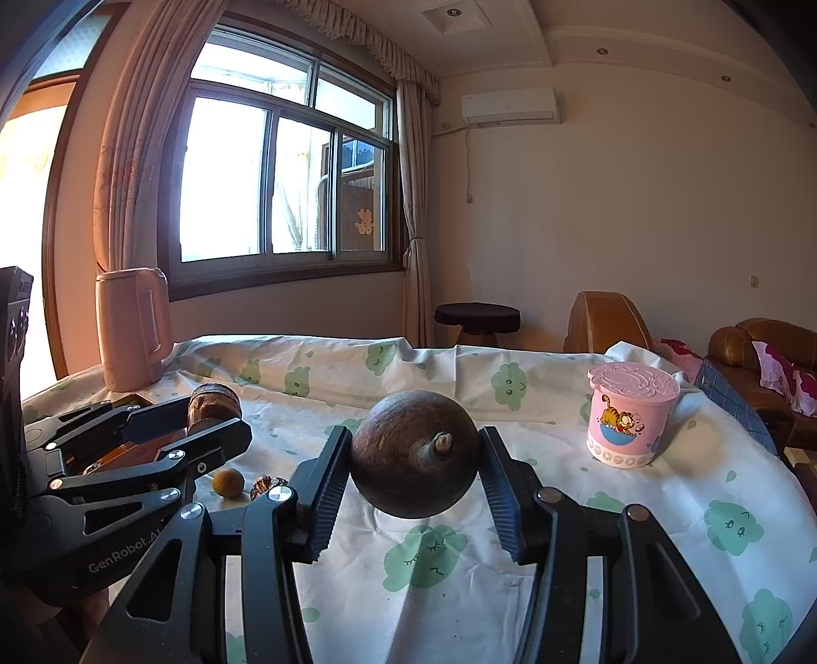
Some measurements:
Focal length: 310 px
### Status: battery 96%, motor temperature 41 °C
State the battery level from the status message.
96%

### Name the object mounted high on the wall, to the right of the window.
a white air conditioner

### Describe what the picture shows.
A black gripper holds a round dark fruit above a table covered with a white cloth with green cloud faces, in a living room with a large window, a pink jug and a pink lidded tub.

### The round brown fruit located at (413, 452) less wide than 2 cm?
No.

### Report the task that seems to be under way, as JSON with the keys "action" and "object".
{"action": "gripping", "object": "round dark brown fruit"}

